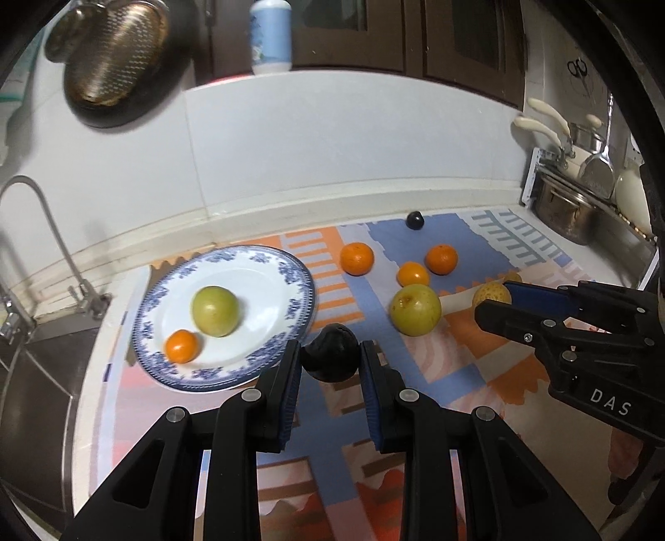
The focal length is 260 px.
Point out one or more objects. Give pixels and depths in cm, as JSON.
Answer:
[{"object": "plate", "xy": [291, 266], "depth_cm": 30.2}, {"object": "plum", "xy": [329, 353], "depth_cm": 10.7}]

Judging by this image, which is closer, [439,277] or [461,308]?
[461,308]

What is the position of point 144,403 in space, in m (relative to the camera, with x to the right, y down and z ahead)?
(-0.173, 0.113, 0.173)

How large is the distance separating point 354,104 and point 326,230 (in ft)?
0.662

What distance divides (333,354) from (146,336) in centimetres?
23.3

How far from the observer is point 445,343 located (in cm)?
22.4

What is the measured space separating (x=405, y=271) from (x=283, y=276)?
139 millimetres

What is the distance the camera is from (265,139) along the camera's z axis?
12.29 inches

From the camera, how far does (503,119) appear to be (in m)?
0.367

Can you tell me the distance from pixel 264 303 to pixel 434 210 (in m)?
0.358

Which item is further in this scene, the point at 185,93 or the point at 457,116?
the point at 457,116

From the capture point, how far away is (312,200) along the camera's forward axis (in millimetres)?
384

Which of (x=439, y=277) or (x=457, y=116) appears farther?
(x=457, y=116)

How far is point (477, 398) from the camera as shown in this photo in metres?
0.175

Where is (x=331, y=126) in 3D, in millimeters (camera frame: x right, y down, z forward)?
(2, -228, 325)

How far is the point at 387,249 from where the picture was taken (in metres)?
0.346

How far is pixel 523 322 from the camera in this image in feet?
0.335

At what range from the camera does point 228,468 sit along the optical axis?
0.045 m
